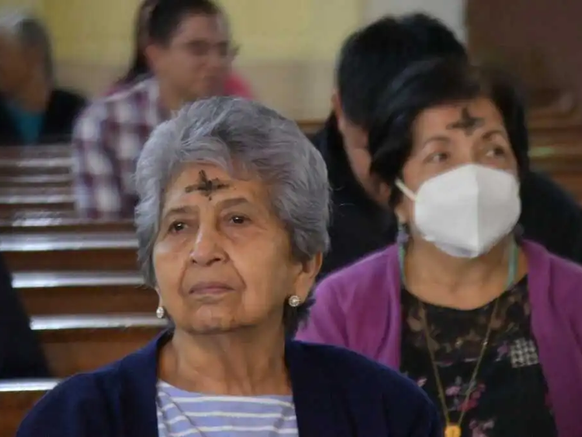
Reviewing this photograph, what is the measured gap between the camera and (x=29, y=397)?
3626 millimetres

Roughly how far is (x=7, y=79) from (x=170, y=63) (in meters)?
2.92

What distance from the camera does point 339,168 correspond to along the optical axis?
441 centimetres

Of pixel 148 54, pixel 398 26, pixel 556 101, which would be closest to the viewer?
pixel 398 26

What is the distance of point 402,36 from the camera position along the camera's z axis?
4174 millimetres

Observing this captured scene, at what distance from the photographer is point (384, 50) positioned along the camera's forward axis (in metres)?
4.15

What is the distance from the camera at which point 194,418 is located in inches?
103

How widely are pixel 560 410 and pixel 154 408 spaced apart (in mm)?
958

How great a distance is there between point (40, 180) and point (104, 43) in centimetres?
639

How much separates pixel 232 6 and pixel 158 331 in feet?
33.9

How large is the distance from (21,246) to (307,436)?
3.37m

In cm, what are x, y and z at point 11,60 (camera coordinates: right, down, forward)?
(-107, -60, 959)

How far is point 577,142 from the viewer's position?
33.6 feet

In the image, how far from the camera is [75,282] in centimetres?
522

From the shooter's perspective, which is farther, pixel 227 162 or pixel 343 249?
pixel 343 249

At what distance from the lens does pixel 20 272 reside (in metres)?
5.75

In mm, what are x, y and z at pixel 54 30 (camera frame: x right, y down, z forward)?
(-1402, -1117, 14918)

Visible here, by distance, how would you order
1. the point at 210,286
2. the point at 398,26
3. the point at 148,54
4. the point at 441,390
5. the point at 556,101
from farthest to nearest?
the point at 556,101
the point at 148,54
the point at 398,26
the point at 441,390
the point at 210,286

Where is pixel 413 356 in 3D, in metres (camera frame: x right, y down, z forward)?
(0.17, 0.19, 3.47)

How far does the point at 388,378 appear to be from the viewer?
275cm

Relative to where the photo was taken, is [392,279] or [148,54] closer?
[392,279]

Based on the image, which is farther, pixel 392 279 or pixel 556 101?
pixel 556 101

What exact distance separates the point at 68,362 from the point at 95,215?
235 centimetres
